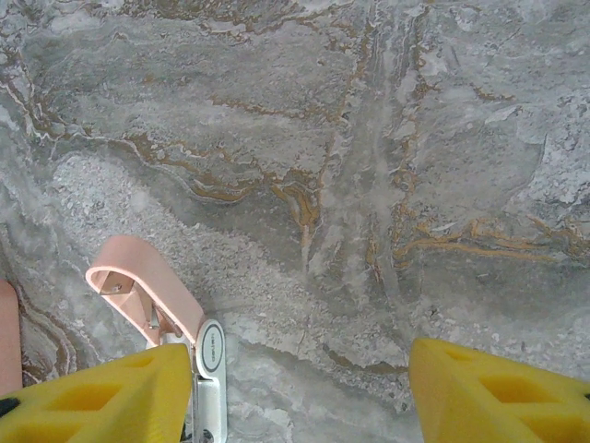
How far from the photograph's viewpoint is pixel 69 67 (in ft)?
0.751

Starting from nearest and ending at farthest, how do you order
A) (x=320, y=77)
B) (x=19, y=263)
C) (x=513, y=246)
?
1. (x=513, y=246)
2. (x=320, y=77)
3. (x=19, y=263)

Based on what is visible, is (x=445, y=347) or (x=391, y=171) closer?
(x=445, y=347)

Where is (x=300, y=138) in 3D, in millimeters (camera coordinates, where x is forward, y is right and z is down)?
(185, 2, -43)

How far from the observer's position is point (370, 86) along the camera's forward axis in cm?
18.1

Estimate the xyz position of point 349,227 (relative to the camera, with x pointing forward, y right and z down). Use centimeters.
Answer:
(17.2, 2.6, 0.3)

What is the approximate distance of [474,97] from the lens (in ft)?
0.552

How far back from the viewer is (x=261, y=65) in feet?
0.647

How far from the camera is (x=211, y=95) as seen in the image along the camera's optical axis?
20.1 centimetres

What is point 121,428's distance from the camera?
60mm

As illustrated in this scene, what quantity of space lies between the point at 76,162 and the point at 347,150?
0.532 feet

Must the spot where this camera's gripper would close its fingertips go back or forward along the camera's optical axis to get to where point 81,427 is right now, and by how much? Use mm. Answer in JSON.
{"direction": "back", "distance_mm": 36}

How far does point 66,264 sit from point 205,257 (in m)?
0.088

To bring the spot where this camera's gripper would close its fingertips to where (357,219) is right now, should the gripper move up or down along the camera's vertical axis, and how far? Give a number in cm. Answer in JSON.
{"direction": "up", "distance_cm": 3.7}

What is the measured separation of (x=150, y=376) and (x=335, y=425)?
0.380 feet

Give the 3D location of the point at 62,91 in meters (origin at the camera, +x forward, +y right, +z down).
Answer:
(0.227, -0.149, -0.083)

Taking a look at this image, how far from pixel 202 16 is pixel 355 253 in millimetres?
165

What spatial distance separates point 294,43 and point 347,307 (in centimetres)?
14.1

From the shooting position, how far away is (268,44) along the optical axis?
0.198 m

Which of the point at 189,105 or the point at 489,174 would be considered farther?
the point at 189,105

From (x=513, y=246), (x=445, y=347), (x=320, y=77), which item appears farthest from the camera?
(x=320, y=77)

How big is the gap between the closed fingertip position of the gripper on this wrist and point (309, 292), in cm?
7.9

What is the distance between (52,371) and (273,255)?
0.142 m

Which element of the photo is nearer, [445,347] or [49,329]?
[445,347]

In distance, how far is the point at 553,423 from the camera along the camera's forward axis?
0.059m

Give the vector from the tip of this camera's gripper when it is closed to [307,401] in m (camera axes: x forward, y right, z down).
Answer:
(0.071, 0.004, 0.047)

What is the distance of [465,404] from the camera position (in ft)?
0.214
